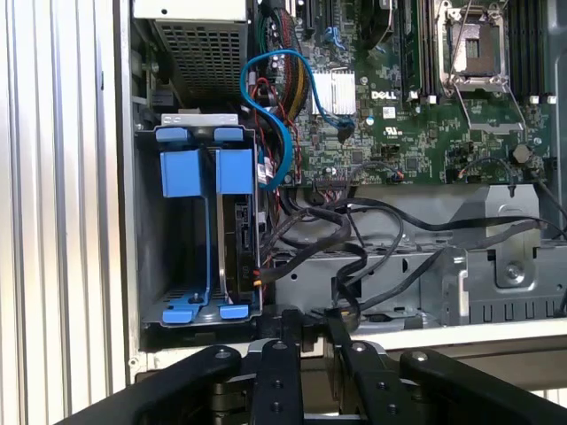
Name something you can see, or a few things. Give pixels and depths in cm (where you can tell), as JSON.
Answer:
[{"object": "disk", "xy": [242, 238], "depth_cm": 20.8}, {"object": "black cables", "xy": [309, 253]}]

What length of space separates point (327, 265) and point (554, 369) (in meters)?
0.157

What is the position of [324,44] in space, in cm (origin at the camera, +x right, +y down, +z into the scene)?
(4.2, -17.5, 35.3)

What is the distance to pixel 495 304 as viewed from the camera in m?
0.287

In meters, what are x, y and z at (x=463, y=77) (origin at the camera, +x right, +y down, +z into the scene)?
(0.193, -0.149, 0.370)

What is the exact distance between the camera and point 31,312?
338 mm

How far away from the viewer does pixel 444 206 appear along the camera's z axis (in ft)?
1.257

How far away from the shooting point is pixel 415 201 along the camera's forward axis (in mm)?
380

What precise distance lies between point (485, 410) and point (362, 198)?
28.9cm

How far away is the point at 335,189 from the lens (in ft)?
1.150

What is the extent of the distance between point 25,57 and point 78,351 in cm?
29.3

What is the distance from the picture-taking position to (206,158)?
0.223m

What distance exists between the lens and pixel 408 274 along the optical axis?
0.279 metres

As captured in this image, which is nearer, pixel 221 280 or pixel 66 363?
pixel 221 280

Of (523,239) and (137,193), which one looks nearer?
(137,193)

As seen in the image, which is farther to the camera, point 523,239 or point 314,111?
point 314,111

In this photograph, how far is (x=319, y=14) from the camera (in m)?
0.353

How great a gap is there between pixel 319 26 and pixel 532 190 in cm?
25.1
